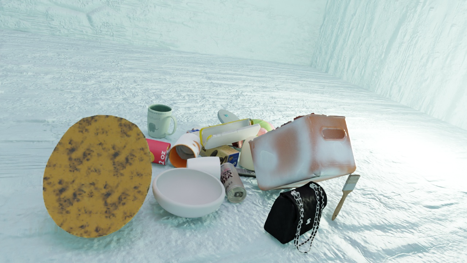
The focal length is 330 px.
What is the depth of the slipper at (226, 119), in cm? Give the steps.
Opposite edges: (220, 109), (240, 148)
True size across the view ≈ 17.0 cm
Apparent size = √((240 - 220)² + (148 - 109)²) = 44 px
Depth = focal length · true size / apparent size = 330 · 17.0 / 44 = 127.5 cm
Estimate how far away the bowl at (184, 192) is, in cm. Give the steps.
Opposite edges: (152, 185), (224, 199)
True size across the view ≈ 18.0 cm
Apparent size = √((224 - 152)² + (199 - 185)²) = 73 px
Depth = focal length · true size / apparent size = 330 · 18.0 / 73 = 81.4 cm
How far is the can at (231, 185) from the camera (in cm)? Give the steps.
Opposite edges: (224, 163), (239, 202)
True size across the view ≈ 11.9 cm
Apparent size = √((239 - 224)² + (202 - 163)²) = 42 px
Depth = focal length · true size / apparent size = 330 · 11.9 / 42 = 93.5 cm
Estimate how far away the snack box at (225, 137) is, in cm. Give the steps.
Opposite edges: (204, 146), (242, 140)
True size across the view ≈ 13.6 cm
Apparent size = √((242 - 204)² + (146 - 140)²) = 38 px
Depth = focal length · true size / apparent size = 330 · 13.6 / 38 = 118.1 cm
